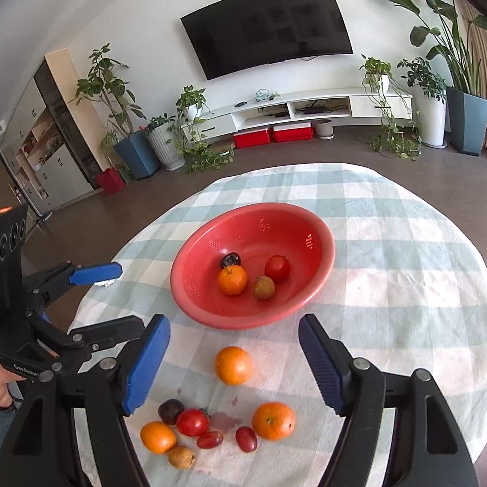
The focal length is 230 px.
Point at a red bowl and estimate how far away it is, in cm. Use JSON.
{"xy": [233, 321], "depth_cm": 20.6}
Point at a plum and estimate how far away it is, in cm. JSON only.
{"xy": [170, 410], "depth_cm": 19.4}
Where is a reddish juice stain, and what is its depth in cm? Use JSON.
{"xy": [223, 417], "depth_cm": 19.4}
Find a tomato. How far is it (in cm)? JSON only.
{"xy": [192, 422], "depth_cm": 17.6}
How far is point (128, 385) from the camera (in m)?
0.064
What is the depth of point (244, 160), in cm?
183.8
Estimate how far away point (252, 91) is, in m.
1.755
